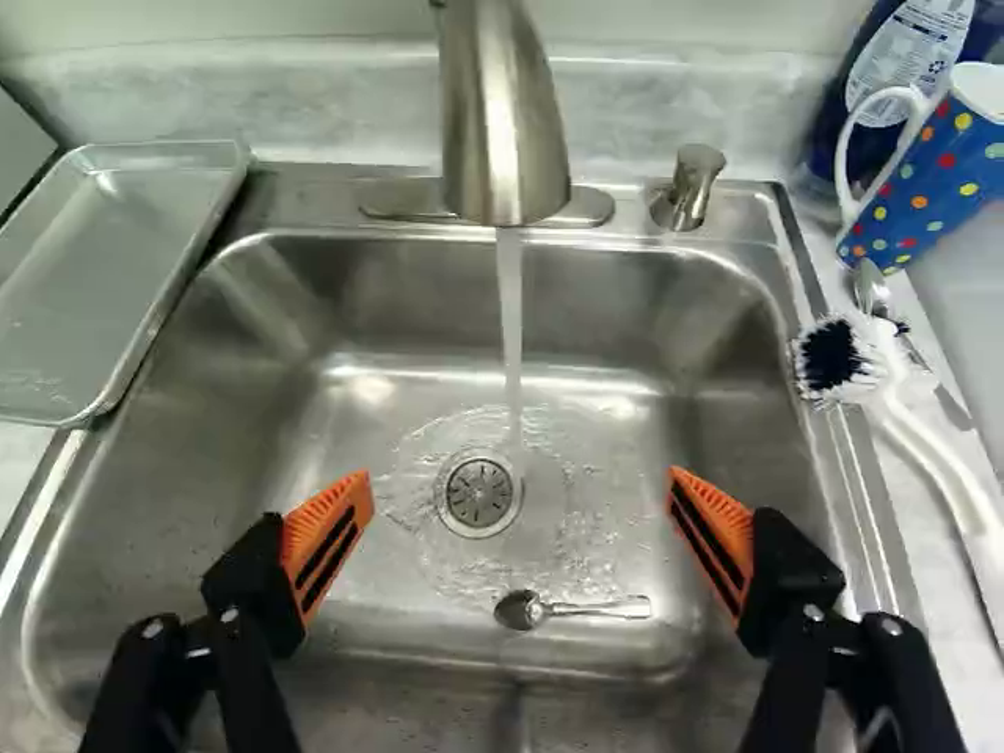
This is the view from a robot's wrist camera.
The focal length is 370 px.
left or right: which way does the faucet at pixel 507,179 go to reach the metal tray at pixel 102,247?
left
The metal tray at pixel 102,247 is the target. Which way does the drain at pixel 479,494 have to move in the image to reach it, right or left?
left
Which way must the metal tray at pixel 102,247 move to reach the spoon at pixel 521,611, left or right?
right
From the spoon at pixel 521,611, is the metal tray at pixel 102,247 down or up in the frame?
up
is the faucet at pixel 507,179 down or up from the spoon at pixel 521,611 in the frame
up
does moving the faucet at pixel 507,179 to the spoon at pixel 521,611 mean bringing it closer to the camera or farther from the camera?
farther
Compared to the drain at pixel 479,494, is the metal tray at pixel 102,247 down or up on screen?
up
